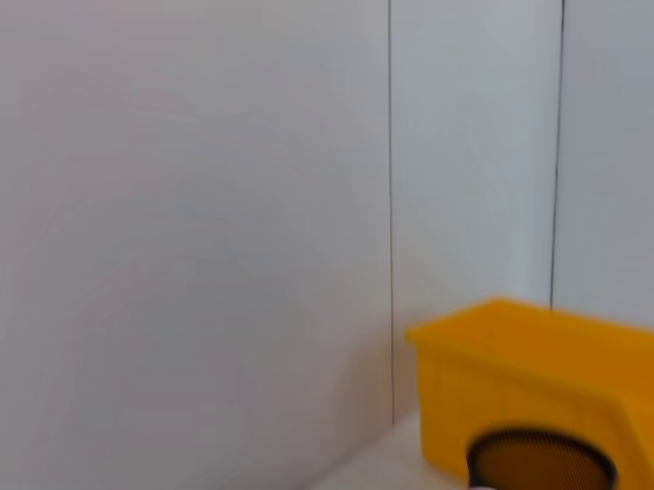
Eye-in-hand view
Query: Depth reading at pixel [277, 212]?
Result: 46.9 cm
Query: How far would I have to move to get from pixel [214, 54] to pixel [371, 273] in a straight line?
Result: 24.9 cm
Query: Please report the distance between the lens and pixel [640, 177].
Result: 81.4 cm
